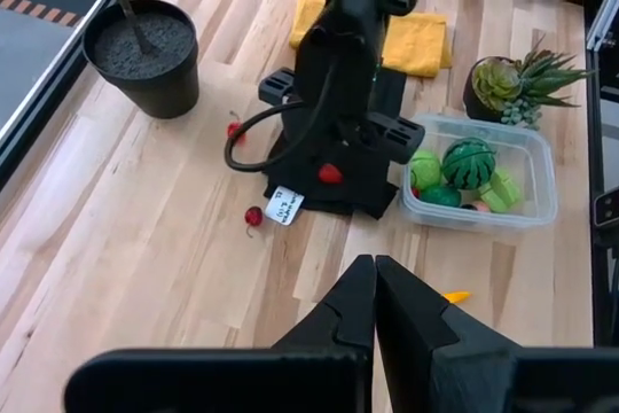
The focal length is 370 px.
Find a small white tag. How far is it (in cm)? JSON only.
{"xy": [281, 210], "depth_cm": 45.8}
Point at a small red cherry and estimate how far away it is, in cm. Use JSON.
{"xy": [329, 173], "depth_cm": 46.9}
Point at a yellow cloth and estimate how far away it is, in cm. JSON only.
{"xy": [416, 55], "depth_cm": 56.5}
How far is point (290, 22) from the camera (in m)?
0.578
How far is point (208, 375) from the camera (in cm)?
3.5
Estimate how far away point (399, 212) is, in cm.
47.7
